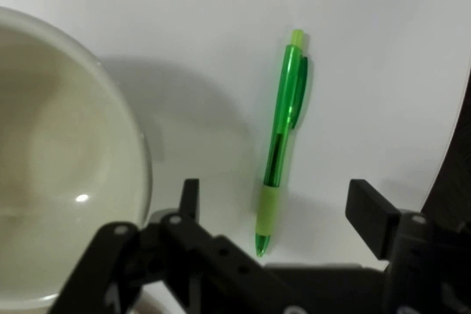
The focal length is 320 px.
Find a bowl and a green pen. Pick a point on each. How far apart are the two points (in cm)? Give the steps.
Bowl: at (41, 171), depth ≈ 19.3 cm
Green pen: at (295, 62), depth ≈ 18.0 cm
Offset across the image ≈ 16.2 cm
Depth offset = 19.3 - 18.0 = 1.3 cm
Straight-line distance = √(offset across the image² + depth offset²) = √(16.2² + 1.3²) = 16.3 cm
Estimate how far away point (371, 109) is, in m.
0.194
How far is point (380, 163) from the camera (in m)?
0.204
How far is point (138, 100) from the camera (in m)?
0.188
